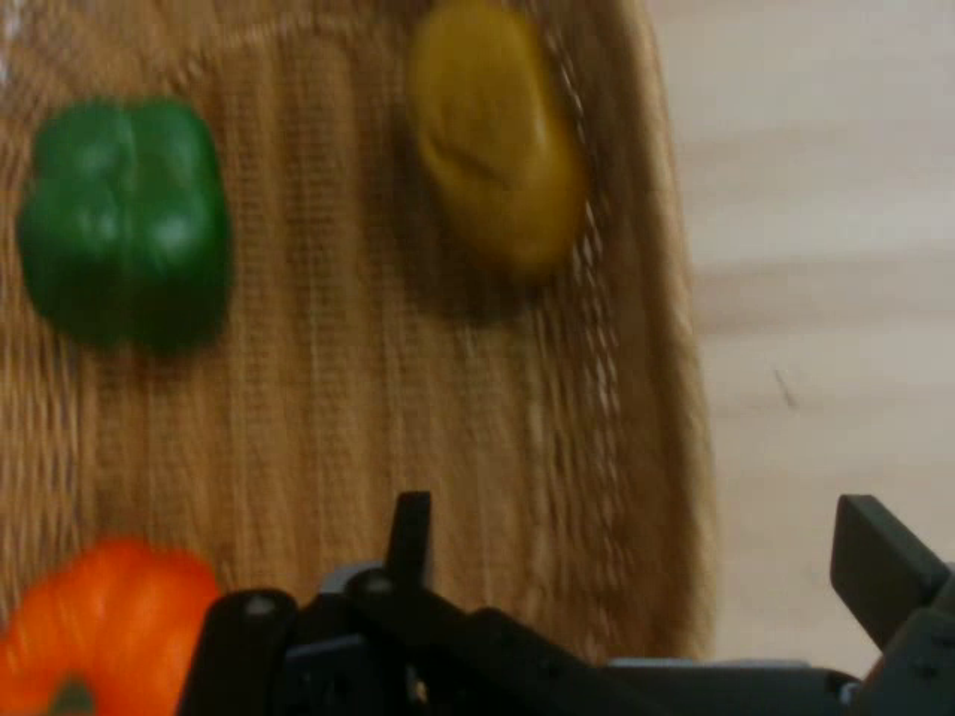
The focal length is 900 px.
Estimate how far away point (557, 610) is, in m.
0.312
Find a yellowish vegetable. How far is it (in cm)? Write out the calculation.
Location: (493, 134)
Edges: (422, 162), (569, 115)
Span in the image = √((569 − 422)² + (162 − 115)²) = 154 px
True span ≈ 4.8 cm
Distance from the camera = focal length × true span ÷ span in the image = 900 × 4.8 ÷ 154 = 28.1 cm
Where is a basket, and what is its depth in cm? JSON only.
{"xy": [375, 419], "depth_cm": 33.0}
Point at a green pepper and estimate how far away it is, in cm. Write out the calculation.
Location: (127, 224)
Edges: (124, 103), (124, 342)
Span in the image = 342 − 103 = 239 px
True span ≈ 7.6 cm
Distance from the camera = focal length × true span ÷ span in the image = 900 × 7.6 ÷ 239 = 28.6 cm
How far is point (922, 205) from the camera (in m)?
0.326
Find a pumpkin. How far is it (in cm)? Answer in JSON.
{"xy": [97, 628], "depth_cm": 28.1}
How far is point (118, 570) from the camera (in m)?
0.295
